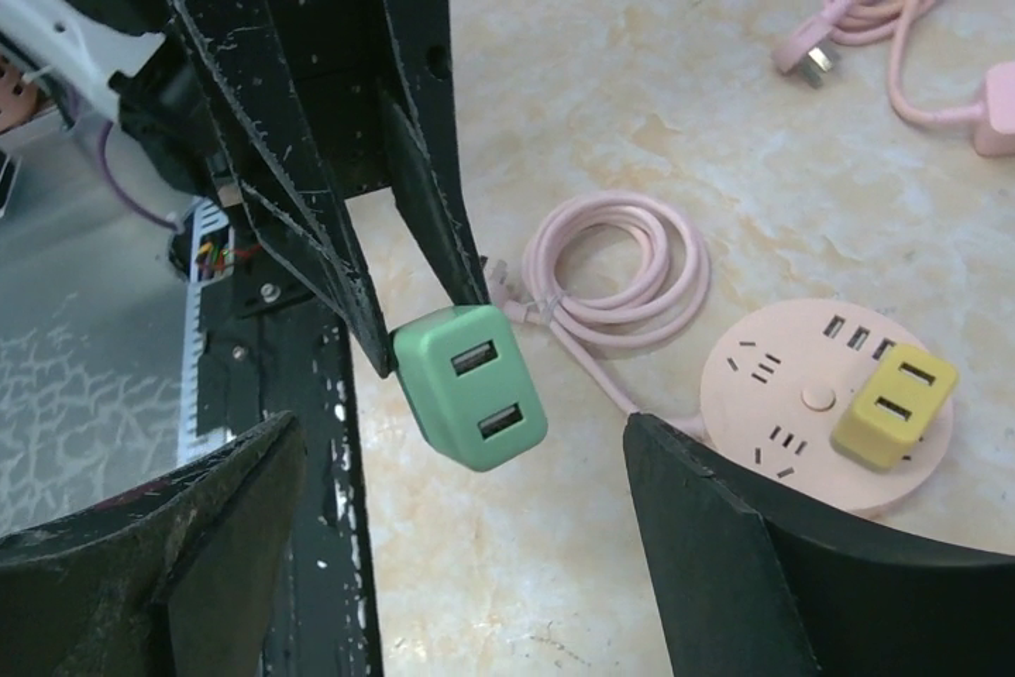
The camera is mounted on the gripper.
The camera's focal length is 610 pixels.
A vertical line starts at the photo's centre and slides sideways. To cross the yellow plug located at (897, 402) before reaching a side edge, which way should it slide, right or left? right
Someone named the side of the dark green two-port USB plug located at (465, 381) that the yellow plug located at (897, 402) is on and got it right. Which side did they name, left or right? right
